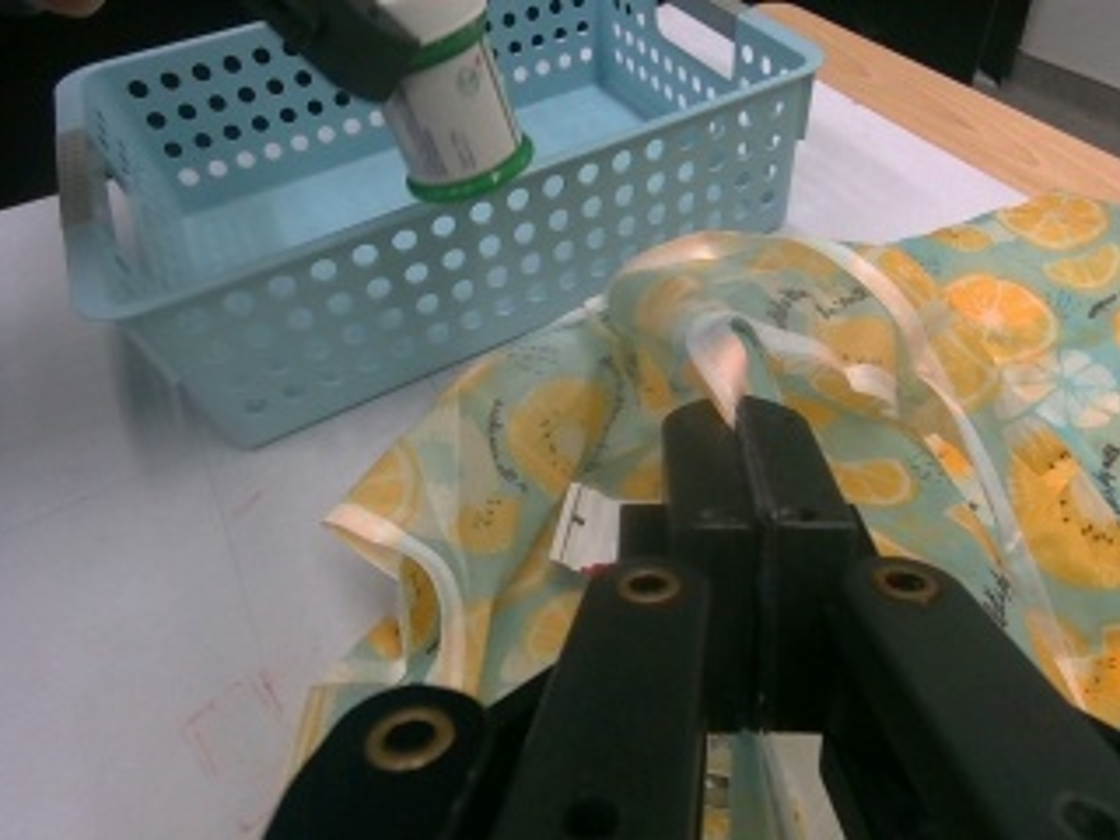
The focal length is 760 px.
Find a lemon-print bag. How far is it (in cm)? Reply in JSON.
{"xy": [1100, 442], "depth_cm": 27.4}
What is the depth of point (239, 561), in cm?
27.0
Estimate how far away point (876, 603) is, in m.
0.071
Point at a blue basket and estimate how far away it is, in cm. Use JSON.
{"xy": [299, 288], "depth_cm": 26.1}
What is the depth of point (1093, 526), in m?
0.247
